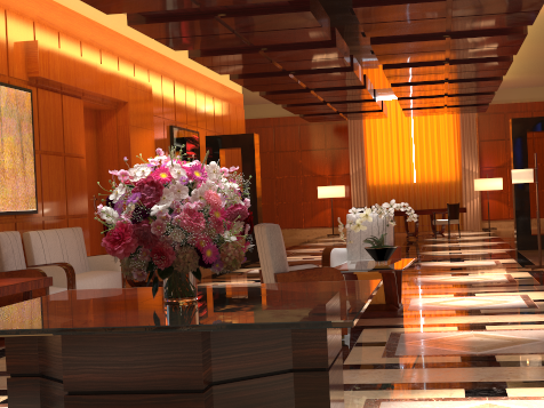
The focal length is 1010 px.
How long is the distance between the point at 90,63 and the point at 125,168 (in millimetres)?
2113

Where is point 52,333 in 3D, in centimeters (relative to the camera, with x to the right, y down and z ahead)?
(-76, 45, 351)

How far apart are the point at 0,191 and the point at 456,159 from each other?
21.4 meters

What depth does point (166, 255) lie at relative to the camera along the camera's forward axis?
4.04 m

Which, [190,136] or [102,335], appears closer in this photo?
[102,335]

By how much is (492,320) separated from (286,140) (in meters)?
22.8

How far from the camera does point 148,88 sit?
1632 cm

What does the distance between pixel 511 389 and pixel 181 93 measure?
1388cm

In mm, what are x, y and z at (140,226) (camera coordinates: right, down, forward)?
(-525, 91, 4031)

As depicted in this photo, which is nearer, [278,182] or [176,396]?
[176,396]

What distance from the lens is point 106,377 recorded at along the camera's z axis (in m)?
3.63

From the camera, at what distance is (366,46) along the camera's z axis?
20324 mm

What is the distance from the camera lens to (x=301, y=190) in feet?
103

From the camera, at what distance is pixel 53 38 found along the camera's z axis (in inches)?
503

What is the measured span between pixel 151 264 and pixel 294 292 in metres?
0.68

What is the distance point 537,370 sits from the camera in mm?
6387

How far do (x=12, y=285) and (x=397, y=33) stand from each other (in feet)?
22.1

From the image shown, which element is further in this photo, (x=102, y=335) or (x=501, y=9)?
(x=501, y=9)

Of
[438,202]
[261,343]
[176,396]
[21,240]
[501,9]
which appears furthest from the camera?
[438,202]

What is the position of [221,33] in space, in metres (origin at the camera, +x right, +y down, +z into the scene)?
(-0.64, -2.14, 12.74)

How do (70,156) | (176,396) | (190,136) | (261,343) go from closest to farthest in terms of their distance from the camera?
(176,396) → (261,343) → (70,156) → (190,136)

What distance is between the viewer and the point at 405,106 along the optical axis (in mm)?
24568

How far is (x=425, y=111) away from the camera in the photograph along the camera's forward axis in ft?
86.0
